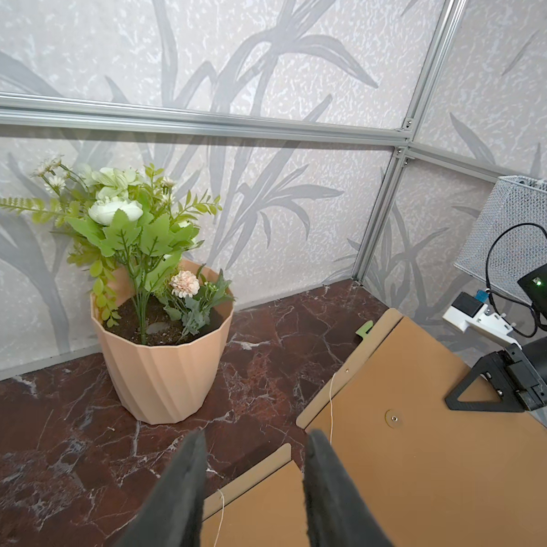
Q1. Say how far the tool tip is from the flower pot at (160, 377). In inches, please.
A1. 13.0 inches

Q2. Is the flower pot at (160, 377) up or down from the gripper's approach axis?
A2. down

